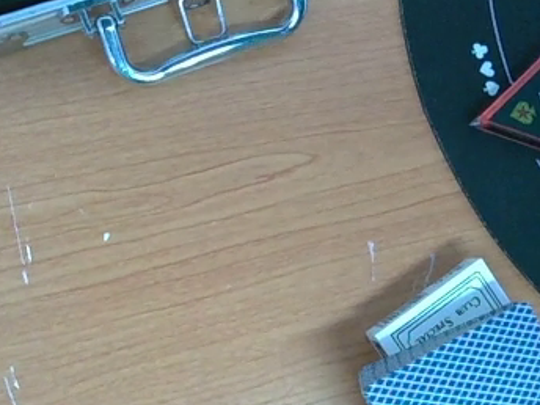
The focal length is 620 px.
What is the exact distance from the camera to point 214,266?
0.296 meters

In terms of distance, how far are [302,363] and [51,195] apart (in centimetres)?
14.3

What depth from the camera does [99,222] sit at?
29.2cm

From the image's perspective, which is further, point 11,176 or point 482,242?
point 482,242

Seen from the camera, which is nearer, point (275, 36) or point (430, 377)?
point (430, 377)

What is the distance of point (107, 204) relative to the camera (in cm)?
29.3

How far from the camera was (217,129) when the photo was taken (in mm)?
306

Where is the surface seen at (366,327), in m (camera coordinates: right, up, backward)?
(0.047, -0.061, -0.302)

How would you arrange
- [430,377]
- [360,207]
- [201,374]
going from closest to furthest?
[430,377] < [201,374] < [360,207]

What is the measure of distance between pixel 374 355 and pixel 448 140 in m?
0.116

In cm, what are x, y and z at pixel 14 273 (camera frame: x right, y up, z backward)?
(-11.7, -3.3, -28.3)

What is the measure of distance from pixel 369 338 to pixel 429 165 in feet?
0.307

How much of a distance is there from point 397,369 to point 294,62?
6.25 inches

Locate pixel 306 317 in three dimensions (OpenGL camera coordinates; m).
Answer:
(0.018, -0.055, -0.299)

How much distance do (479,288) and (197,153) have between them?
151mm

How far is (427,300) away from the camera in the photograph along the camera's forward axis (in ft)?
0.949

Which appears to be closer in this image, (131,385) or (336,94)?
(131,385)

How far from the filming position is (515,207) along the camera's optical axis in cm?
32.0

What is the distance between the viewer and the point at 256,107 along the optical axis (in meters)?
0.310

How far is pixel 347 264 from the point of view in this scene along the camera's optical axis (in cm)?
30.6

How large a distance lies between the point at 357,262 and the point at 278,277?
4.0 centimetres

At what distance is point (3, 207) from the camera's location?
28.6cm

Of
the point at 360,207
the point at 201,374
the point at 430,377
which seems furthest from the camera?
the point at 360,207
